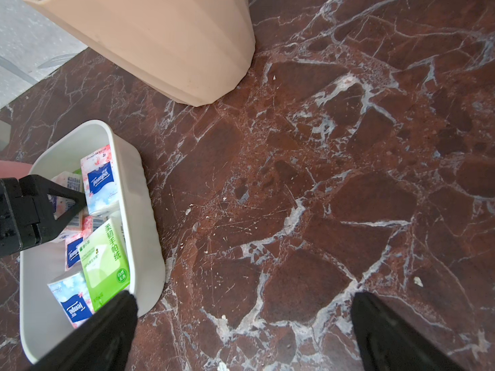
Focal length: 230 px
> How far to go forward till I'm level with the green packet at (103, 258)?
Around 113 mm.
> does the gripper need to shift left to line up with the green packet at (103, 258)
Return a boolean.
True
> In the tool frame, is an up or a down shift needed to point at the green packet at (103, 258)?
Down.
